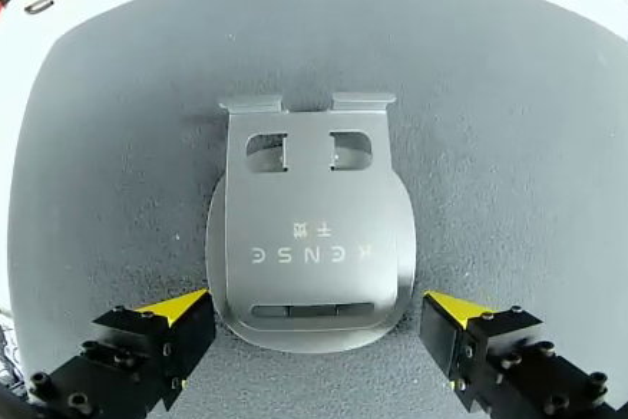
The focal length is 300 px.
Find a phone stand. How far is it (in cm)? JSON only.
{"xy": [310, 230], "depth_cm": 9.9}
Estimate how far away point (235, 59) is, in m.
0.13
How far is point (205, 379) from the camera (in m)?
0.10
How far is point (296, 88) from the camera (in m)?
0.13
